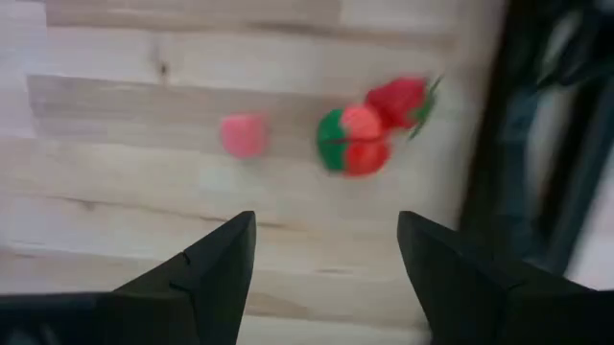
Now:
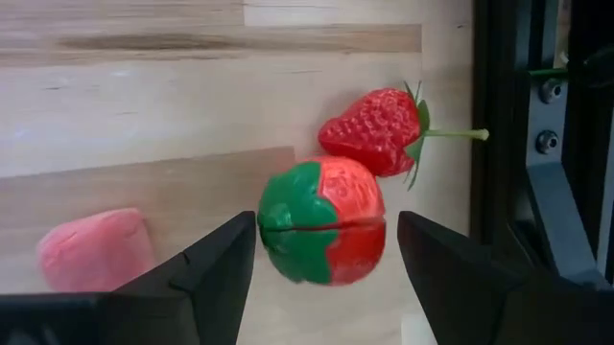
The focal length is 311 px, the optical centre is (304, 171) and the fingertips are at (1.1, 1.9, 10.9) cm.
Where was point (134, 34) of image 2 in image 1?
[282, 23]
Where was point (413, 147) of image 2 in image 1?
[416, 111]
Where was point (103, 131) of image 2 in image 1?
[256, 72]
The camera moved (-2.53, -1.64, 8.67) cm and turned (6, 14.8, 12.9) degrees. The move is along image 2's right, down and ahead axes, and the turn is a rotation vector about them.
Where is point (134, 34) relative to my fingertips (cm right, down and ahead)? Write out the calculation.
Match in image 1: (282, 23)
Lens distortion: small
Without the rotation = (282, 23) rotated by (-6, -14.8, -12.9) degrees = (171, 71)
Disparity in x = 171 − 134 = 37 px
Pixels from centre = 171 − 304 = -133 px
Depth = (focal length × move right − pixels from centre × move ahead) ÷ disparity = (311 × (-2.53) − (-133) × 8.67) ÷ 37 = (-786.83 − (-1153.11)) ÷ 37 = 366.28 ÷ 37 = 9.9 cm
Right of the camera = (x − centre x) × depth ÷ focal length = (134 − 304) × 9.9 ÷ 311 = -5.4 cm
Down from the camera = (y − centre y) × depth ÷ focal length = (34 − 171) × 9.9 ÷ 311 = -4.4 cm
From the fingertips = (right, down, depth) − fingertips = (-5.4, -4.4, 9.9) − (1.1, 1.9, 10.9) = (-6.5, -6.3, -1.0) cm
Between the fingers? no
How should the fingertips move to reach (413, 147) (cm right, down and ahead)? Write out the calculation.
Match in image 1: (416, 111)
Lens distortion: small
Without the rotation = (416, 111) rotated by (-6, -14.8, -12.9) degrees = (319, 133)
Disparity in x = 319 − 413 = -94 px
Pixels from centre = 319 − 304 = 15 px
Depth = (focal length × move right − pixels from centre × move ahead) ÷ disparity = (311 × (-2.53) − 15 × 8.67) ÷ (-94) = (-786.83 − 130.05) ÷ (-94) = -916.88 ÷ (-94) = 9.8 cm
Right of the camera = (x − centre x) × depth ÷ focal length = (413 − 304) × 9.8 ÷ 311 = 3.4 cm
Down from the camera = (y − centre y) × depth ÷ focal length = (147 − 171) × 9.8 ÷ 311 = -0.8 cm
From the fingertips = (right, down, depth) − fingertips = (3.4, -0.8, 9.8) − (1.1, 1.9, 10.9) = (2.3, -2.7, -1.1) cm
Between the fingers? no
